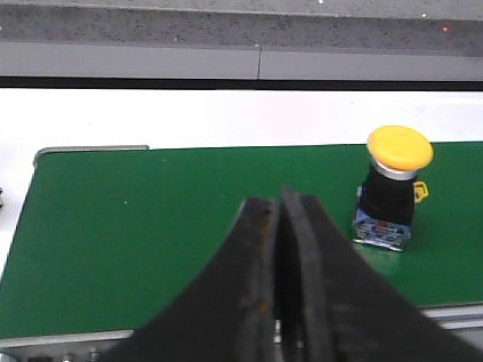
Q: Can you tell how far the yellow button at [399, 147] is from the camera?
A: The yellow button at [399, 147] sits about 335 mm away.
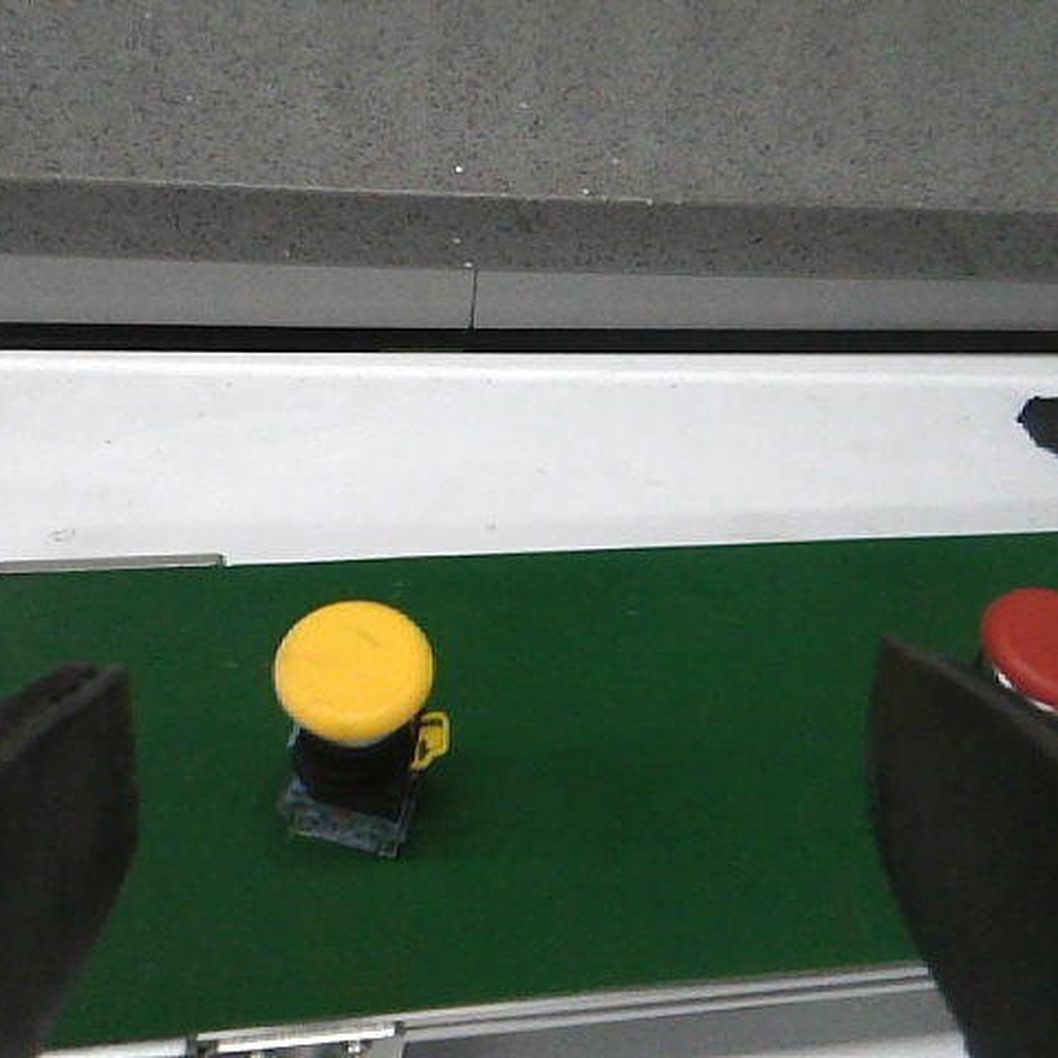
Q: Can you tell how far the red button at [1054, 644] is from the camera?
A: The red button at [1054, 644] sits about 290 mm away.
